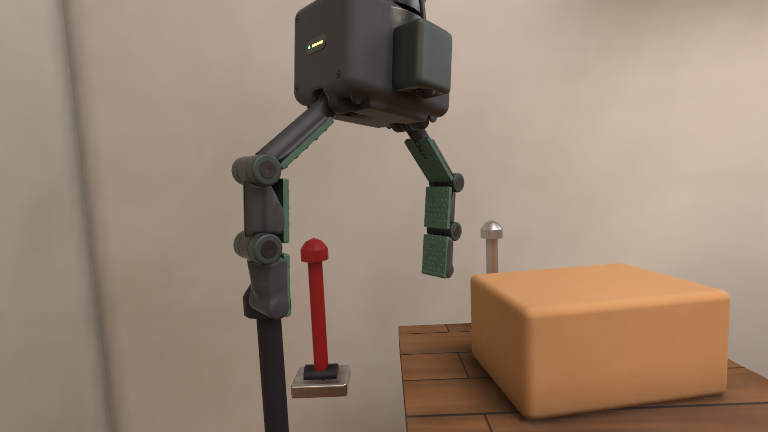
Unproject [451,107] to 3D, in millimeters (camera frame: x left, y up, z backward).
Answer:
(-129, 208, -707)

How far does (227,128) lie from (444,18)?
0.462 meters

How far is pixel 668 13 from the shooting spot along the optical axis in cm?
69.1

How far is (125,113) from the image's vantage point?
0.710m

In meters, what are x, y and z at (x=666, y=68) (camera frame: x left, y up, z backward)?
(-0.535, 0.279, -0.700)

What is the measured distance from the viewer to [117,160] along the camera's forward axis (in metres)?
0.718

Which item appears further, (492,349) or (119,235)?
(119,235)

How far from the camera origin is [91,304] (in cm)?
73.0

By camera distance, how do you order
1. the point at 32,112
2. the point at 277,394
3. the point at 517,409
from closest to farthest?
the point at 277,394 → the point at 517,409 → the point at 32,112

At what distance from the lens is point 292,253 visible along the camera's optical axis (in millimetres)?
734

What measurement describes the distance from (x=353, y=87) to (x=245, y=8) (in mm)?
634

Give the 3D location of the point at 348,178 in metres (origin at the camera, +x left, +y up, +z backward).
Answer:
(0.069, 0.073, -0.720)

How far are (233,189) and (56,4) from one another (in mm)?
458

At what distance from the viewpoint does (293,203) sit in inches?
28.54

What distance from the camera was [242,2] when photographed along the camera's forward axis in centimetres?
69.1

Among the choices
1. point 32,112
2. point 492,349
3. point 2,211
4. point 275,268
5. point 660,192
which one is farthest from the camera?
point 660,192

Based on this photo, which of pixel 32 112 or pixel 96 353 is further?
pixel 96 353

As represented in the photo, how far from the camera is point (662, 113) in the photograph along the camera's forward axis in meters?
0.707

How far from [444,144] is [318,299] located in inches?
17.05

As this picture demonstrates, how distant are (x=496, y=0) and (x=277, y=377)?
733 mm

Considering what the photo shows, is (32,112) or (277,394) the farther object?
(32,112)

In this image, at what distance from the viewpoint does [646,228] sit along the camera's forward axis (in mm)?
728

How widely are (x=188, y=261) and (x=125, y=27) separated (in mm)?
458
